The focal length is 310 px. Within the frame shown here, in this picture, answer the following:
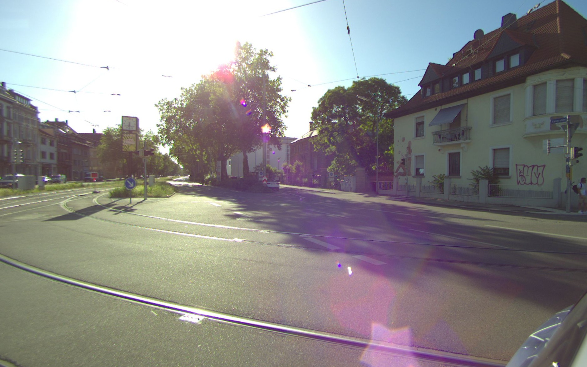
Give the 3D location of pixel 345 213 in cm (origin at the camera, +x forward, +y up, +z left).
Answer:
(1274, -116, -213)

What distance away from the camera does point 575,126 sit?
49.7ft

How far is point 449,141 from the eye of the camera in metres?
23.4

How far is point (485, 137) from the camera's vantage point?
21.3 metres

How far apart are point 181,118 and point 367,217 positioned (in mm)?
62113

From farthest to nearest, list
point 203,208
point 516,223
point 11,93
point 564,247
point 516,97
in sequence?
point 11,93
point 516,97
point 203,208
point 516,223
point 564,247

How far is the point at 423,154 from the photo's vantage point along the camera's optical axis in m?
27.2

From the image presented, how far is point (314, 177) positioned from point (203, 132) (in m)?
19.9

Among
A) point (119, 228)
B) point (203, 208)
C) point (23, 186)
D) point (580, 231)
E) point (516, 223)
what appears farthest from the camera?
point (23, 186)

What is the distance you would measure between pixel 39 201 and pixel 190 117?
145 feet

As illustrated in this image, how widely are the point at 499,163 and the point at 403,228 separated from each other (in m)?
15.7

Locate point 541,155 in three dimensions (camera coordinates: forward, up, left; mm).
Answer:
(17976, 1547, -14299)

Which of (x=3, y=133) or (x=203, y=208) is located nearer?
(x=203, y=208)

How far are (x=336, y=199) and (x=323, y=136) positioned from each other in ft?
73.4

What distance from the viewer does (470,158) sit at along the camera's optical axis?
2247cm

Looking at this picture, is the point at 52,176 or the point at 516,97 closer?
the point at 516,97

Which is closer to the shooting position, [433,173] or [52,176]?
[433,173]

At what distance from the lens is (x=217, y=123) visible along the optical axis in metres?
51.7

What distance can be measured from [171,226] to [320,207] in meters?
8.09

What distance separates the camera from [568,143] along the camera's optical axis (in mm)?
16829

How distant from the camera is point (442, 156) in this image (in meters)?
24.9

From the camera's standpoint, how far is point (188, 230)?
8.19m

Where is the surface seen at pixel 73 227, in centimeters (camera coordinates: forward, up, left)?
(845, -116, 603)
